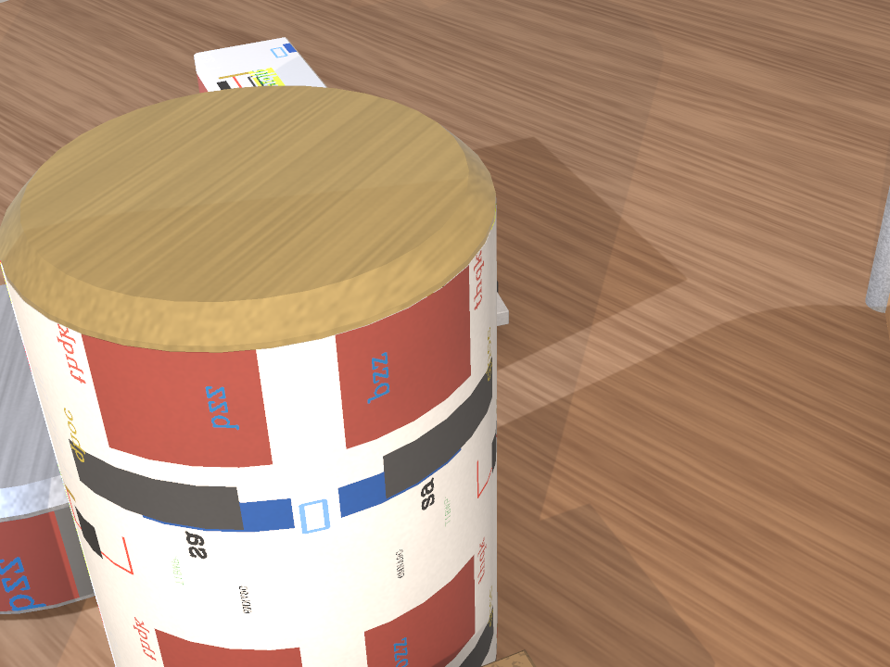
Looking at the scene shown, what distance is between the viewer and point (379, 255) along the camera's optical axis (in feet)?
0.531

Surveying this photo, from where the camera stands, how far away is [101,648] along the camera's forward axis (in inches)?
9.78

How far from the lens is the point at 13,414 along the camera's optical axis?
0.255m

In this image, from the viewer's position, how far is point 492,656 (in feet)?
0.758

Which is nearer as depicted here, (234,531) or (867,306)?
(234,531)

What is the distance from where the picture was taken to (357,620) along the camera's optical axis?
0.187 meters

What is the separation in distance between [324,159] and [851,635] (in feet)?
0.484

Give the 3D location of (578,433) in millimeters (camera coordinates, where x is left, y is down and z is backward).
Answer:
(-33, 25, -299)

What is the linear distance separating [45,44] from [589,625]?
14.84 inches

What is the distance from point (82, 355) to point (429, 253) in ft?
0.158

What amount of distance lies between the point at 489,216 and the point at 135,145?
0.058 meters

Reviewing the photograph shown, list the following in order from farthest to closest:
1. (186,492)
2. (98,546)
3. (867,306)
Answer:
(867,306), (98,546), (186,492)

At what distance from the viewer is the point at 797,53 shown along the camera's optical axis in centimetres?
48.5

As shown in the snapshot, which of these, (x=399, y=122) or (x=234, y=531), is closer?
(x=234, y=531)

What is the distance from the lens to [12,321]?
0.283 m

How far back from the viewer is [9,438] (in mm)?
249

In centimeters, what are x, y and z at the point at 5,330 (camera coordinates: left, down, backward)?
(10.2, -0.1, -28.1)

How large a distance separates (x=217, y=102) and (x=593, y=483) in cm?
13.3

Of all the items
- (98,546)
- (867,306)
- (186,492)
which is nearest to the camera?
(186,492)

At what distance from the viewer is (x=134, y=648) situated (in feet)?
0.655

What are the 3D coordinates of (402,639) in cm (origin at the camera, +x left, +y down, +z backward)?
(0.7, 4.9, -19.5)

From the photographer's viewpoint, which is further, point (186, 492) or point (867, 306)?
point (867, 306)

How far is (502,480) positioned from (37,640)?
108mm
